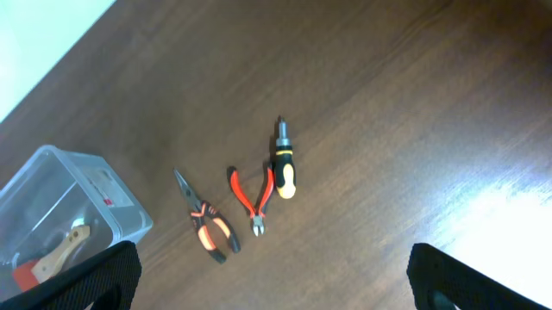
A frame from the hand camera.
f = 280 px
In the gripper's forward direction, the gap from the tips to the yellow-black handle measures 0.283 m.
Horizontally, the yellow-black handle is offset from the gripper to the right.
